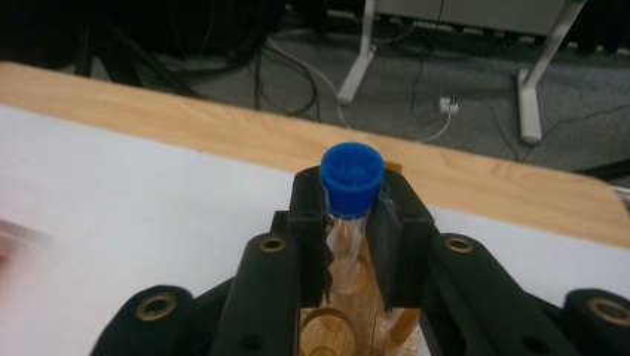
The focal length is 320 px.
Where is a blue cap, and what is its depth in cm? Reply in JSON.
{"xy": [352, 165], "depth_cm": 9.0}
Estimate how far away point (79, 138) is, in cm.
33.1
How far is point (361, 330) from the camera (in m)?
0.131
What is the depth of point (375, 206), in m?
0.091
